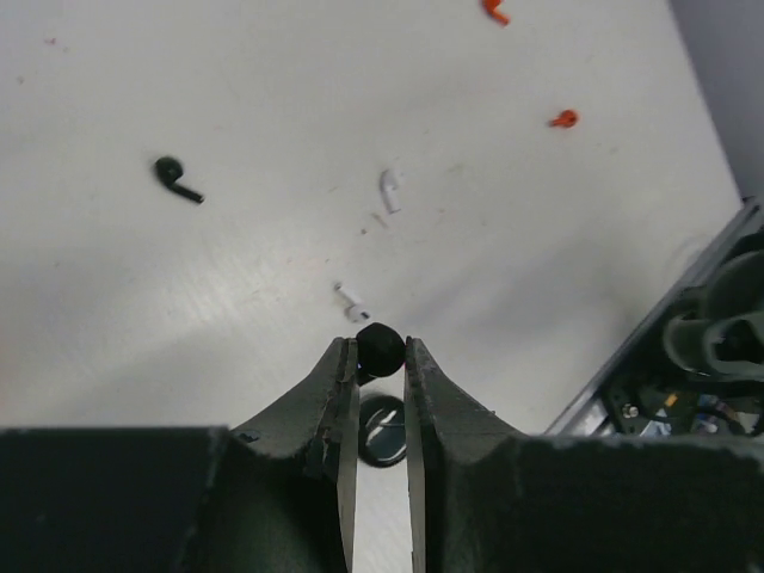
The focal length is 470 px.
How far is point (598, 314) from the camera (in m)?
0.453
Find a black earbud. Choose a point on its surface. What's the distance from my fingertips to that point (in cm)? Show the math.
Where the fingertips would meet: at (382, 348), depth ≈ 14.9 cm
Black earbud: at (168, 170), depth ≈ 27.2 cm
Ahead = object depth − fingertip depth = 27.2 − 14.9 = 12.3 cm
Right of the fingertips ≈ -12.5 cm
Down from the fingertips ≈ -8.9 cm
Total distance = √(ahead² + right² + down²) = √(12.3² + (-12.5)² + (-8.9)²) = 19.7 cm
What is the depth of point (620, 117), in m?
0.487
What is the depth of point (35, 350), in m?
0.240
